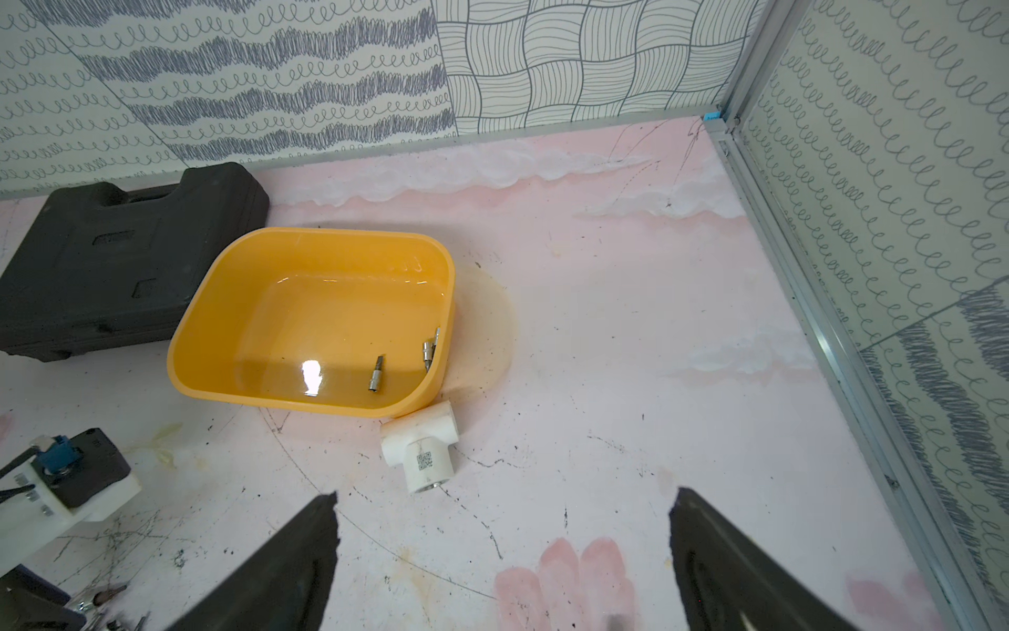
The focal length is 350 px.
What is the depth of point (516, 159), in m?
0.467
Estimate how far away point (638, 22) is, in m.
0.416
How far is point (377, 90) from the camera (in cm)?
45.5
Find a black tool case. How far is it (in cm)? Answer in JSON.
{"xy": [117, 253], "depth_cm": 36.1}
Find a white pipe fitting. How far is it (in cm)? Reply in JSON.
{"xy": [418, 437], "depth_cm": 28.5}
